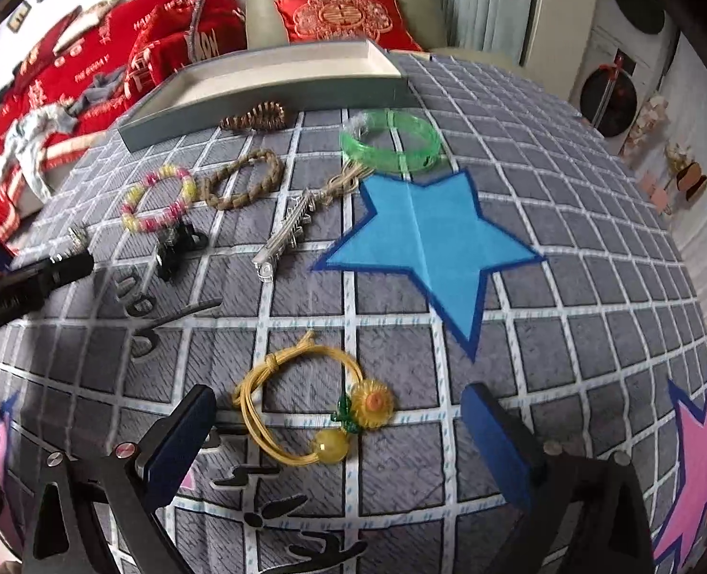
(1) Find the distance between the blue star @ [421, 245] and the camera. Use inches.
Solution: 6.0 inches
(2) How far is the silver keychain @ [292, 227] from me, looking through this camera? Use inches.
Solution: 5.9 inches
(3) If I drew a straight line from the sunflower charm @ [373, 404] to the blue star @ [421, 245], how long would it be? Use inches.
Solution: 3.4 inches
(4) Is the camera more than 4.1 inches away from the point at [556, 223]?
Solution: yes
